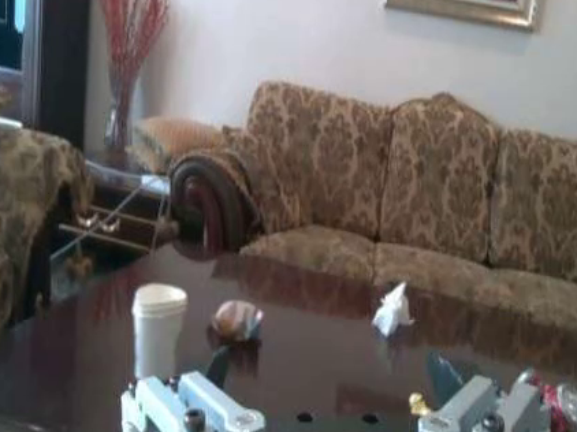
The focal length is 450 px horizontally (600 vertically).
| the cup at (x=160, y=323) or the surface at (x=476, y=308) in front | cup at (x=160, y=323) |
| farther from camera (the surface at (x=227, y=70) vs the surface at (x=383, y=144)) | surface at (x=227, y=70) |
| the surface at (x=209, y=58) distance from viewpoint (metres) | 2.64 |
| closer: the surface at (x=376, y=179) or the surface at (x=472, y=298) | surface at (x=472, y=298) |
